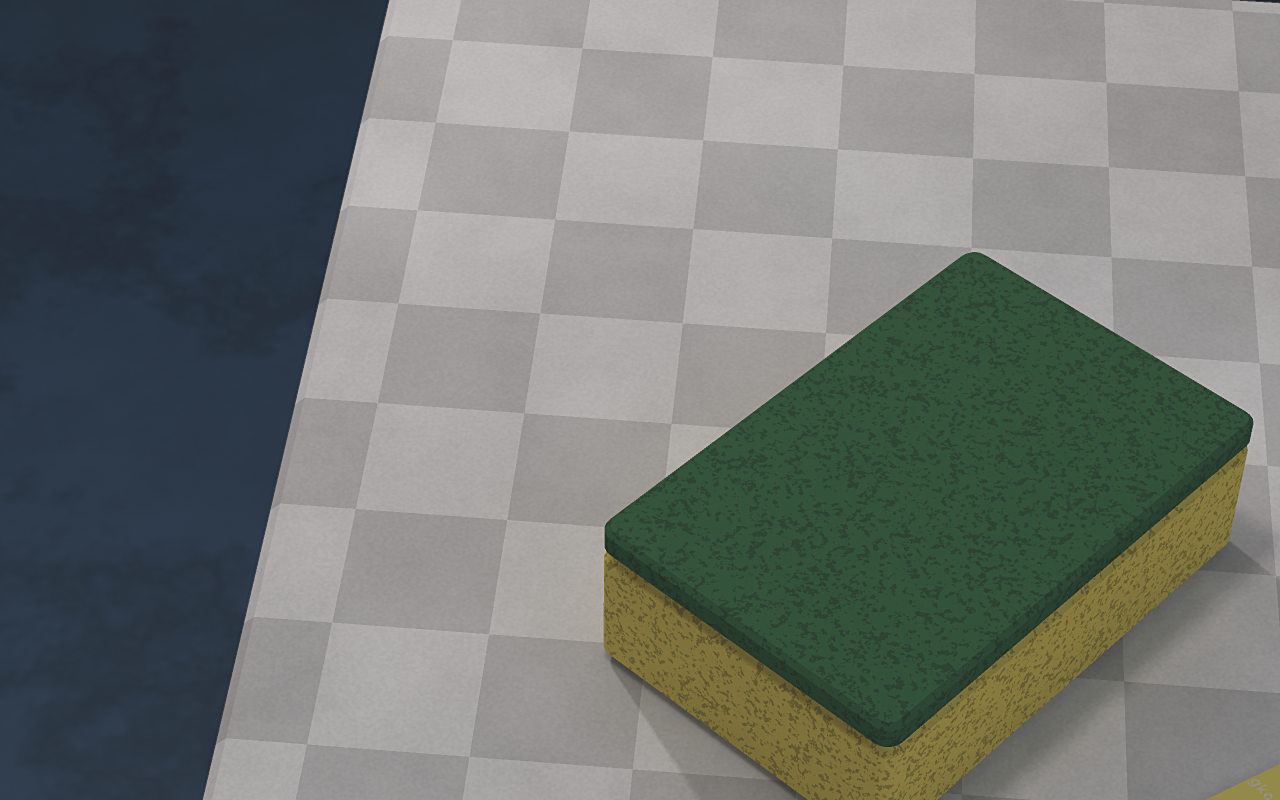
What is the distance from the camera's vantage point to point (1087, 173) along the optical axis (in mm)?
670

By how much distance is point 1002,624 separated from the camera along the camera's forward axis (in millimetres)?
535

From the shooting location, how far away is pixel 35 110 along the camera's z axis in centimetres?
166.2

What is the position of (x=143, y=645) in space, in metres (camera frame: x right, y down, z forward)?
(-0.218, 0.108, 1.401)

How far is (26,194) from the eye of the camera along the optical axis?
5.298 ft

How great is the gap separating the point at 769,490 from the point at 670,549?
2.2cm

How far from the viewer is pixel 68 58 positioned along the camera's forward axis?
1.694 meters

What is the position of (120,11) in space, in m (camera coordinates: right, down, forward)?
(-0.280, -0.209, 1.723)

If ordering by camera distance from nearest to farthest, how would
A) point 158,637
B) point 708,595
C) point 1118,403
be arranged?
point 708,595 → point 1118,403 → point 158,637

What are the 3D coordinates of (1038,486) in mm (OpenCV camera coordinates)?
(70, 15, 559)

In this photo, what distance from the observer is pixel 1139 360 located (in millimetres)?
582

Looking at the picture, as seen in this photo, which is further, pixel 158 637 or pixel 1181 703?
pixel 158 637

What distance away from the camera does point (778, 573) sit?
0.543 m

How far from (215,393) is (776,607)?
100.3 cm

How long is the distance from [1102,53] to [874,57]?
50 millimetres

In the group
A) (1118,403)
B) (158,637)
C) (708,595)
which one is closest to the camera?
(708,595)

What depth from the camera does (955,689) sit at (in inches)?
20.83

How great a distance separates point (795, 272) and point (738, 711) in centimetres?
12.7

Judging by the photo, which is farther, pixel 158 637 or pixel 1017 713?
pixel 158 637

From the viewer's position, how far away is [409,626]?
577 mm

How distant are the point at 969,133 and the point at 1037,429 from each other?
0.127 metres

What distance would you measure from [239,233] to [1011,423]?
1064mm
